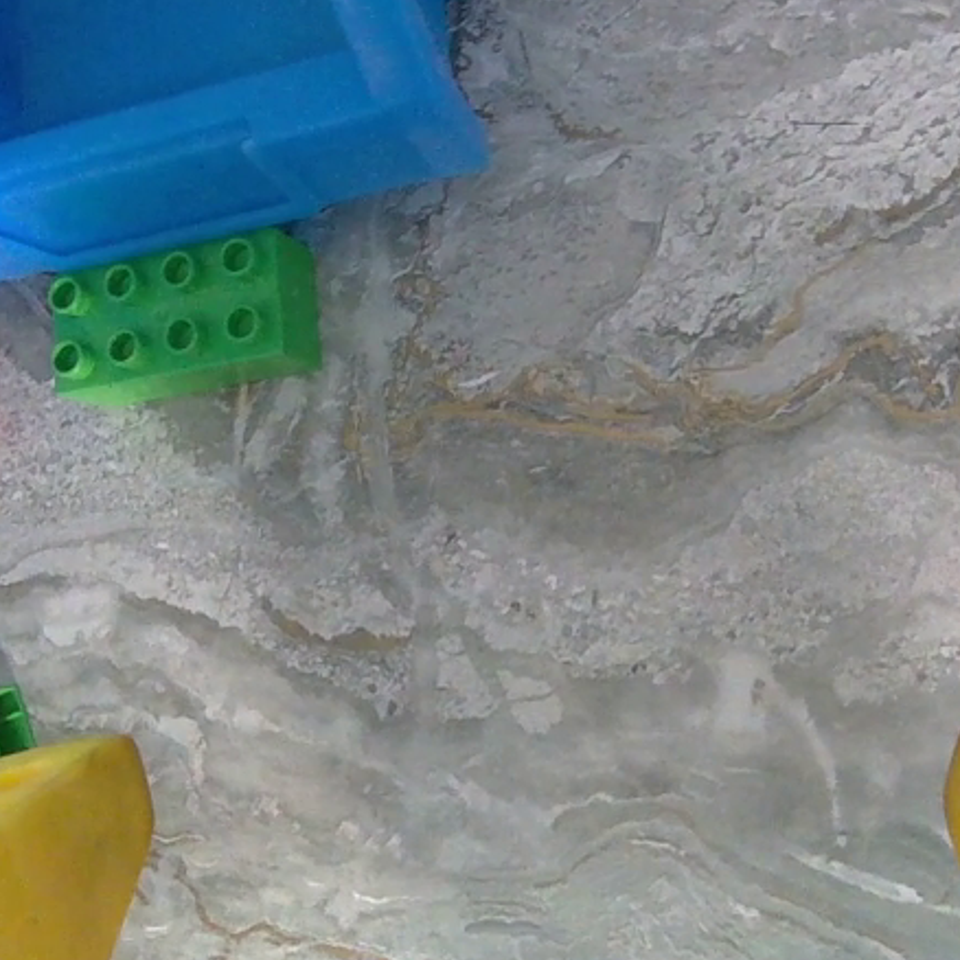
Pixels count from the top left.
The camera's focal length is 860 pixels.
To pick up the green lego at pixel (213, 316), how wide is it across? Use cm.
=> ~3.4 centimetres
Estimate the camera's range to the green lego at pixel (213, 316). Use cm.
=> ~20.2 centimetres
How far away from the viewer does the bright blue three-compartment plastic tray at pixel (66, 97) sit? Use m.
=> ~0.239 metres
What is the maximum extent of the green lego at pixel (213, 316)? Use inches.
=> ~2.5 inches
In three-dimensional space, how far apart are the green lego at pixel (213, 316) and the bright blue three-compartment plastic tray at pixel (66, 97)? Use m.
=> ~0.096 metres
